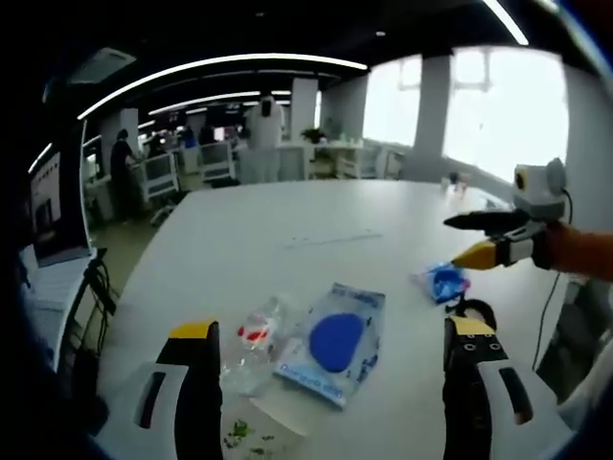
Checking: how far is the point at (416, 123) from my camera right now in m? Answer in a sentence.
I'd estimate 2.69 meters.
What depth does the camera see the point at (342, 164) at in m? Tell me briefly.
2.92 meters, roughly.
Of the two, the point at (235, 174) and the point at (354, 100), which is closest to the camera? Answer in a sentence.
The point at (235, 174) is closer.
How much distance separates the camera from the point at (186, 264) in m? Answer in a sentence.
The camera is 0.42 meters from the point at (186, 264).
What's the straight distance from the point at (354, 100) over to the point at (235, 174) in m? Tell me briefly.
Straight line: 3.59 meters.
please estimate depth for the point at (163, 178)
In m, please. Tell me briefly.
1.89 meters.
